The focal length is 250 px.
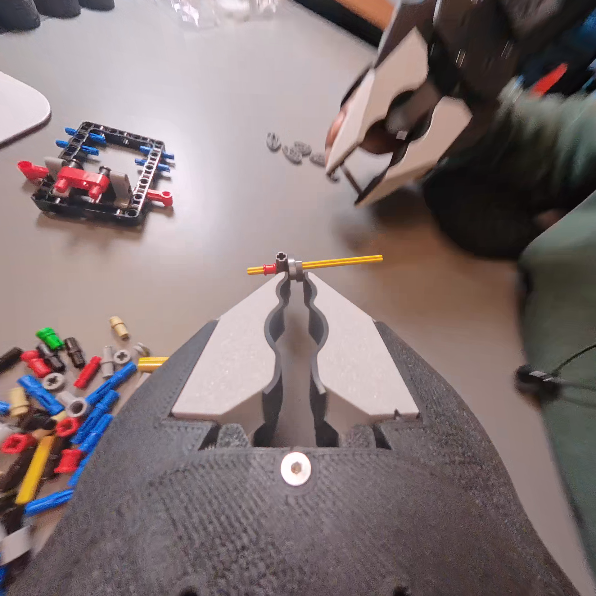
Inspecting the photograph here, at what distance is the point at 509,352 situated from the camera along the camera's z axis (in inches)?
9.26

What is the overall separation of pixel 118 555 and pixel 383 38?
0.25m

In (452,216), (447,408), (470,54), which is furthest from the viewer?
(452,216)

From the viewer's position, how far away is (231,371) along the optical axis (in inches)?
2.98

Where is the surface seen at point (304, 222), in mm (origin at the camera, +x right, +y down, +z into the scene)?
(6, -68, 227)

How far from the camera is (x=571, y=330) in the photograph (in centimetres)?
20.9

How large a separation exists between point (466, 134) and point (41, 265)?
0.29 meters

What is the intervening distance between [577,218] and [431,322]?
0.673ft

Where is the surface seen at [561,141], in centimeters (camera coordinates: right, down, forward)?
(30.1, -17.9, 28.6)

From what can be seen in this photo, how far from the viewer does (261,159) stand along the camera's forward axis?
0.25 m

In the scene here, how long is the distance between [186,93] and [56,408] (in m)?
0.29

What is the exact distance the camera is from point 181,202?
193 millimetres

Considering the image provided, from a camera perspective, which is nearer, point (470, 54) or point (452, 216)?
point (470, 54)

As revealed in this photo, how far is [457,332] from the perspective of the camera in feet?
0.74

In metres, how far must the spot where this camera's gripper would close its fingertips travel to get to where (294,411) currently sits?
0.08

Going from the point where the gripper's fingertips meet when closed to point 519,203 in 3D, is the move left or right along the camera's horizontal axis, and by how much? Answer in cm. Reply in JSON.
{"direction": "right", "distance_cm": 30.4}

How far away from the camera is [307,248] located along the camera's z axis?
213 millimetres

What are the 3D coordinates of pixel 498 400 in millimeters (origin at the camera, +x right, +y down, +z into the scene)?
(165, 85, 205)

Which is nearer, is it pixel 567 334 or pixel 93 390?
pixel 93 390

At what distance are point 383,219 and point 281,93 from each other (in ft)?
0.69

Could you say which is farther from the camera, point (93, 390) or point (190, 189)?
point (190, 189)

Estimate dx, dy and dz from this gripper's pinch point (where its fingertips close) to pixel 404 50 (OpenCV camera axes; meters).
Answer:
(0.068, -0.144, 0.008)

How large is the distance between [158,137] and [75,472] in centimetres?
24.0

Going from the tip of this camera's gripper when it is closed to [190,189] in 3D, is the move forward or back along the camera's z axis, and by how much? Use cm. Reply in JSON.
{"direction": "forward", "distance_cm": 4.9}

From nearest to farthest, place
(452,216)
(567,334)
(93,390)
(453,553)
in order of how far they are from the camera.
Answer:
(453,553) → (93,390) → (567,334) → (452,216)

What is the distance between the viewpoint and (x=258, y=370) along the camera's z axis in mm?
76

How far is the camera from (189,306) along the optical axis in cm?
16.0
